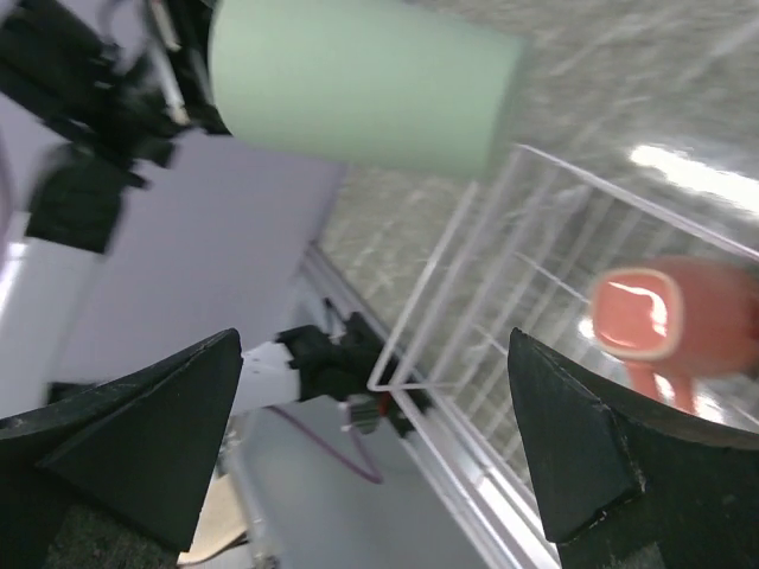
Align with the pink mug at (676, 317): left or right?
right
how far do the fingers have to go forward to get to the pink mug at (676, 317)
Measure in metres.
0.057 metres
